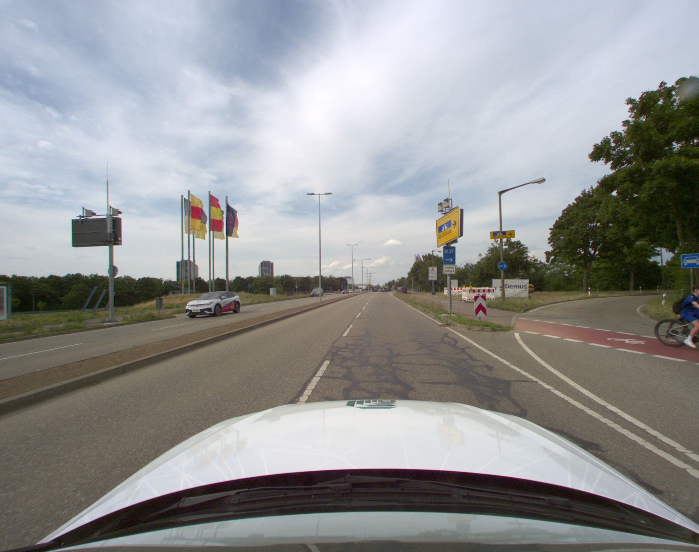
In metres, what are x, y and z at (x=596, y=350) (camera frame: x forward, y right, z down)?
(6.91, 5.96, 1.77)

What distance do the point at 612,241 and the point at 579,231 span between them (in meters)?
3.76

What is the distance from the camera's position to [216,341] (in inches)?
345

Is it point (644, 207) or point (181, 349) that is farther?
point (644, 207)

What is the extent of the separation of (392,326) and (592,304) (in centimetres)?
2251

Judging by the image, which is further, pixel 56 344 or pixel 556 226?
pixel 556 226

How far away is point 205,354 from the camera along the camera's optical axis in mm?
7168

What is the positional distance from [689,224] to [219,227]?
2325 inches

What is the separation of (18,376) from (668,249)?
28.5 metres

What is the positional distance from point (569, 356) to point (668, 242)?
18.9 m

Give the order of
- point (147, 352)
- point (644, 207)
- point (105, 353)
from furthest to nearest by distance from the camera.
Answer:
point (644, 207) > point (105, 353) > point (147, 352)

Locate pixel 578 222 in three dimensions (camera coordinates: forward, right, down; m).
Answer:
(36.72, 28.98, -6.60)

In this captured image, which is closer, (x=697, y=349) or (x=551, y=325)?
(x=697, y=349)

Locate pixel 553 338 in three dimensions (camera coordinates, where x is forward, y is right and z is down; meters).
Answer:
(8.33, 5.89, 1.80)

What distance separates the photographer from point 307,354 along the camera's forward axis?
6.76 meters

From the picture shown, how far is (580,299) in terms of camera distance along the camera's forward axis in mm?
29461

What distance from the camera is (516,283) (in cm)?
2826

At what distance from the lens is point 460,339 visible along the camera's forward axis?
8.36 m

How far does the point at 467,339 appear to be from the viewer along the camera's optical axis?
27.1ft

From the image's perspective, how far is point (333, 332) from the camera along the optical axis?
10.1 meters

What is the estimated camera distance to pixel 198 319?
17698 mm

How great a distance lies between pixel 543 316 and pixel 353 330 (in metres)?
10.5

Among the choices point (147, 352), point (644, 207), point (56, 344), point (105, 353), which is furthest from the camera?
point (644, 207)
